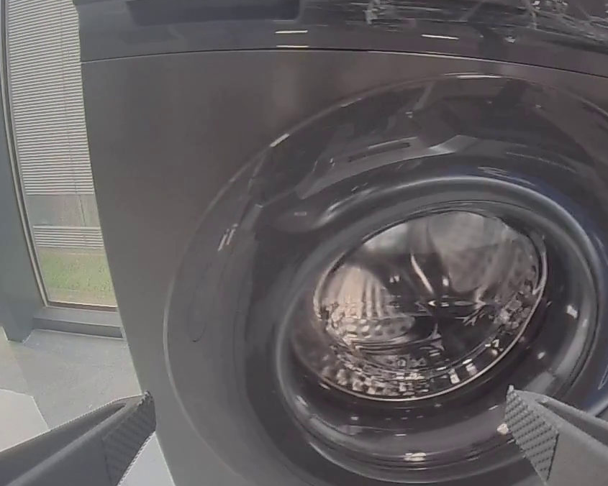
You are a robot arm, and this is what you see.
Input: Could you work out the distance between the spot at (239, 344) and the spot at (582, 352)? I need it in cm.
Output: 33.9 centimeters
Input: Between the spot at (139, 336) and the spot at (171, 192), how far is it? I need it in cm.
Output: 14.4 centimeters
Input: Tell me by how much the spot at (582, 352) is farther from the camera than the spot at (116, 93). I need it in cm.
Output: 8.0 centimeters
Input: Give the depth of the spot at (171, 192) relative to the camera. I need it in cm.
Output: 27.1 centimeters
